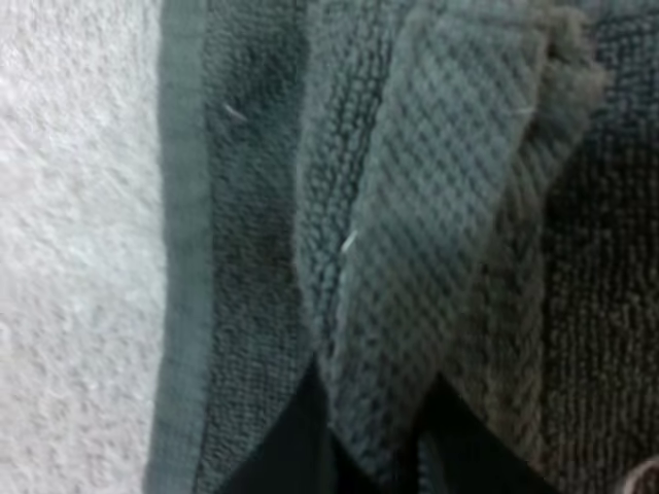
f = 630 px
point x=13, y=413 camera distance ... 8.0 in.
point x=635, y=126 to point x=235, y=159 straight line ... 3.2 in.
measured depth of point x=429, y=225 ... 3.7 in.
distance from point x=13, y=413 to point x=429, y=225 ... 6.6 in.
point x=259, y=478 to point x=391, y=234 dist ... 1.6 in.
